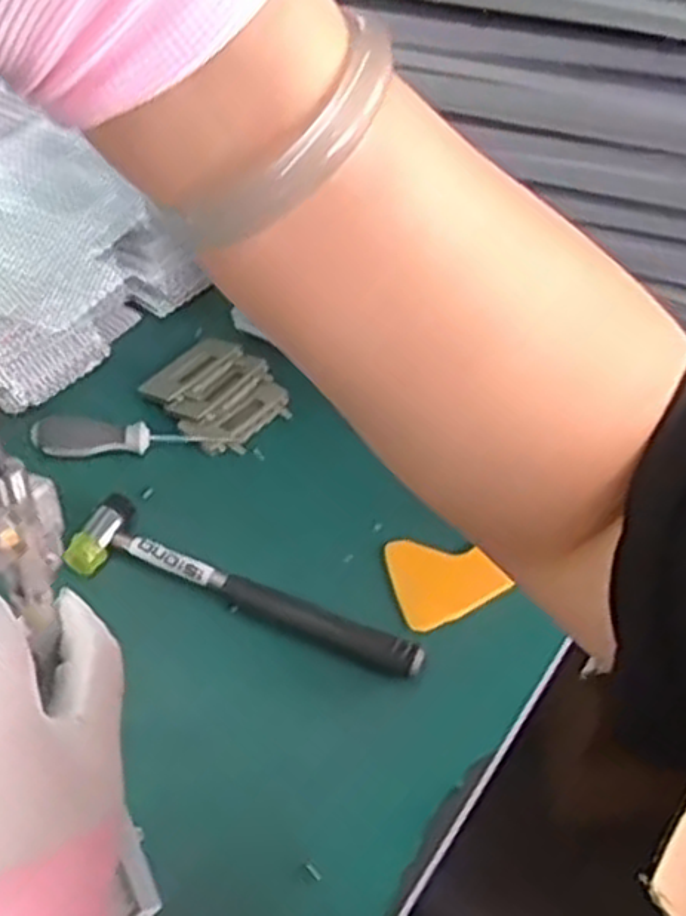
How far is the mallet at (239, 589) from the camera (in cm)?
65.2
